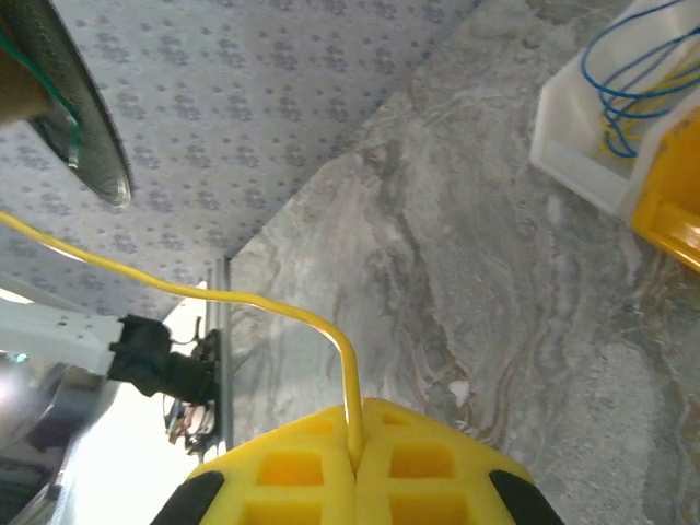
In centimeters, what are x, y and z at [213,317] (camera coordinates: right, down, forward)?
(-24.5, 9.7, 75.8)

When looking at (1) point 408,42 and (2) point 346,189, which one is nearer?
(2) point 346,189

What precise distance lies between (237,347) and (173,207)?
12.92 inches

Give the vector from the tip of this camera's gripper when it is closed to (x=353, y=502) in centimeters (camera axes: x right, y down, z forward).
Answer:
(-0.1, -0.3, -3.6)

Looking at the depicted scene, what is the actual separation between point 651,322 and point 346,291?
32.3 centimetres

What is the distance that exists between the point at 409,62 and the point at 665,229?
0.61m

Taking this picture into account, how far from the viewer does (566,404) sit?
0.29 meters

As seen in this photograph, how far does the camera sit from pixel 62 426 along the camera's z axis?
912mm

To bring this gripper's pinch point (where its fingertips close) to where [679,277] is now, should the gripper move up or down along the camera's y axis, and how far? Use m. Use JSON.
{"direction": "up", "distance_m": 0.026}

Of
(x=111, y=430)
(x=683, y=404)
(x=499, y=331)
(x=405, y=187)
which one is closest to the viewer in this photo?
(x=683, y=404)

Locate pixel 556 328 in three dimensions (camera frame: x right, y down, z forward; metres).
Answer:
(0.154, 0.050, 0.320)

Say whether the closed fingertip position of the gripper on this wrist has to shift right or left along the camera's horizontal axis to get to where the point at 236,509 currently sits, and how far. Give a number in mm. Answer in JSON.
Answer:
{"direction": "left", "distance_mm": 16}

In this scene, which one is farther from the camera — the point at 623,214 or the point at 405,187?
the point at 405,187

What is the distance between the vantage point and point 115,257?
2.738 feet

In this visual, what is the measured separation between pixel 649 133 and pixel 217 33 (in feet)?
2.07

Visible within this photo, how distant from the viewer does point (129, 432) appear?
0.75 meters

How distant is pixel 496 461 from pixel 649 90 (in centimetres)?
39.9

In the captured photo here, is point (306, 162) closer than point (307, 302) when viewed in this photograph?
No

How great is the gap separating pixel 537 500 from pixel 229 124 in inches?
30.71

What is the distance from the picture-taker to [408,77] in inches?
30.56

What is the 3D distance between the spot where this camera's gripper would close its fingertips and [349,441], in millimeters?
21

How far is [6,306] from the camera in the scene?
19.65 inches

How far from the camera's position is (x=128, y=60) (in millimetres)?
657

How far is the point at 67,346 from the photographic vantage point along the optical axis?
51.4 cm

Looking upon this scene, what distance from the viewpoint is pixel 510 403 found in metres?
0.32

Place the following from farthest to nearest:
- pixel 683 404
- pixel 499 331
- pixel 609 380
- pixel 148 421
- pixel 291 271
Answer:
pixel 148 421, pixel 291 271, pixel 499 331, pixel 609 380, pixel 683 404

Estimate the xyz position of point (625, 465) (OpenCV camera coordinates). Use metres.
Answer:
(0.161, 0.119, 0.249)
